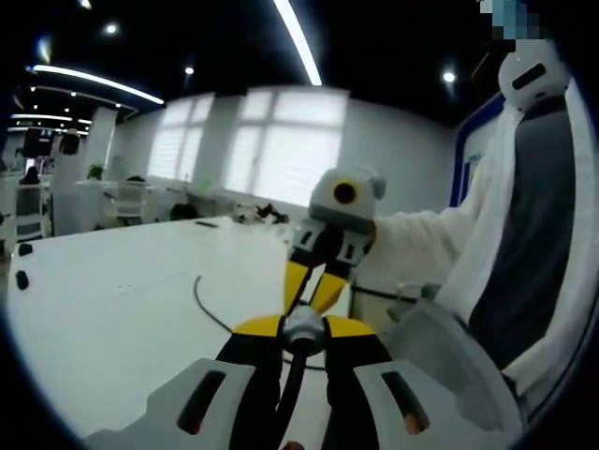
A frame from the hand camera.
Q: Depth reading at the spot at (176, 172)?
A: Roughly 3.0 metres.
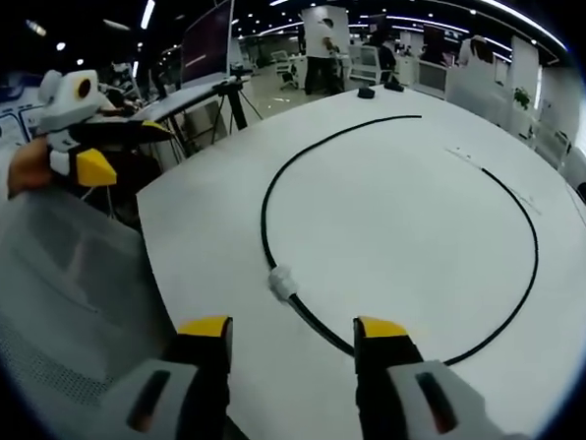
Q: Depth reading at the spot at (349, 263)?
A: Roughly 0.2 metres.
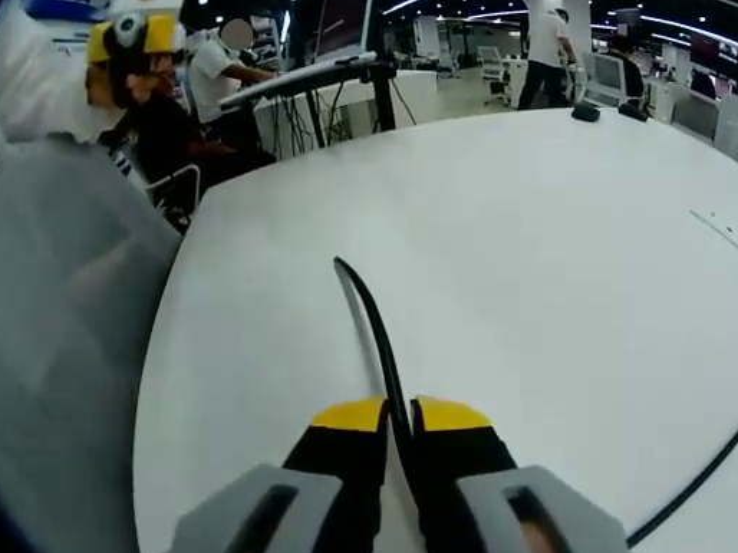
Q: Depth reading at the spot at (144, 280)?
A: Roughly 0.3 metres.
